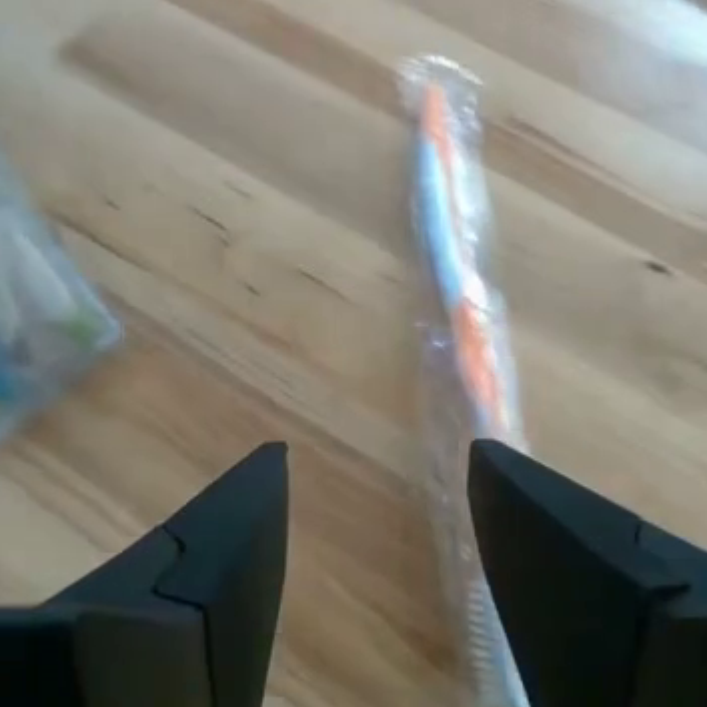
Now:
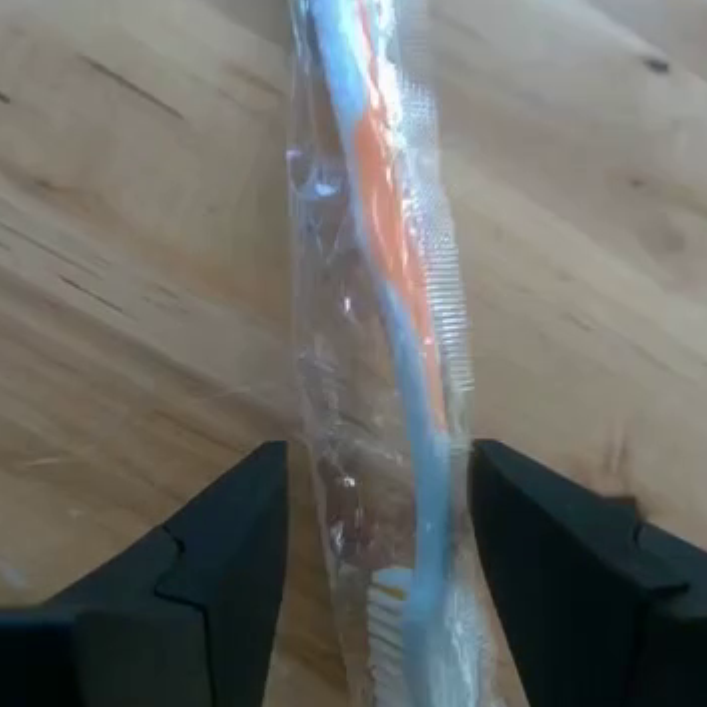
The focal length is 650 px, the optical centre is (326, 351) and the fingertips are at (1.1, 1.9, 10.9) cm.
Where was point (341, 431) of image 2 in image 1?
[448, 491]
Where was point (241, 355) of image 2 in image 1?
[386, 443]
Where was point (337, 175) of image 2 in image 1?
[445, 336]
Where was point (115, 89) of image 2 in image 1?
[317, 288]
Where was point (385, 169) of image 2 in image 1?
[474, 334]
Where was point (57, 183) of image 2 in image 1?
[282, 339]
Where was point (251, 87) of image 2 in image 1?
[394, 287]
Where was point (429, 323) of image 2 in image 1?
[503, 425]
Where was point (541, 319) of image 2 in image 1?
[579, 429]
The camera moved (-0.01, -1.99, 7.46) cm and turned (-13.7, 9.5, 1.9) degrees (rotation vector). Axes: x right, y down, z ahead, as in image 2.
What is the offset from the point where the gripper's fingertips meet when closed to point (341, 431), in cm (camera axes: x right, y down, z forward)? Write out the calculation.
Match in image 1: (448, 491)
Lens distortion: small
Without the rotation = (448, 491) rotated by (13.7, -9.5, -1.9) degrees = (339, 330)
Disparity in y = 330 - 431 = -101 px
Pixels from centre = 330 - 351 = -21 px
Depth = (focal length · move down - pixels from centre · move ahead) / disparity = (650 · (-1.99) - (-21) · 7.46) / (-101) = (-1293.5 - (-156.66)) / (-101) = -1136.84 / (-101) = 11.3 cm
Right of the camera = (x - centre x) · depth / focal length = (341 - 326) · 11.3 / 650 = 0.3 cm
Down from the camera = (y - centre y) · depth / focal length = (431 - 351) · 11.3 / 650 = 1.4 cm
From the fingertips = (right, down, depth) - fingertips = (0.3, 1.4, 11.3) - (1.1, 1.9, 10.9) = (-0.8, -0.5, 0.4) cm
Between the fingers? yes
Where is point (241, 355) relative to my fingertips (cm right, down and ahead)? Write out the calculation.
Match in image 1: (386, 443)
Lens distortion: small
Without the rotation = (386, 443) rotated by (13.7, -9.5, -1.9) degrees = (278, 286)
Disparity in y = 286 - 355 = -69 px
Pixels from centre = 286 - 351 = -65 px
Depth = (focal length · move down - pixels from centre · move ahead) / disparity = (650 · (-1.99) - (-65) · 7.46) / (-69) = (-1293.5 - (-484.9)) / (-69) = -808.6 / (-69) = 11.7 cm
Right of the camera = (x - centre x) · depth / focal length = (241 - 326) · 11.7 / 650 = -1.5 cm
Down from the camera = (y - centre y) · depth / focal length = (355 - 351) · 11.7 / 650 = 0.1 cm
From the fingertips = (right, down, depth) - fingertips = (-1.5, 0.1, 11.7) - (1.1, 1.9, 10.9) = (-2.6, -1.8, 0.8) cm
Between the fingers? maybe
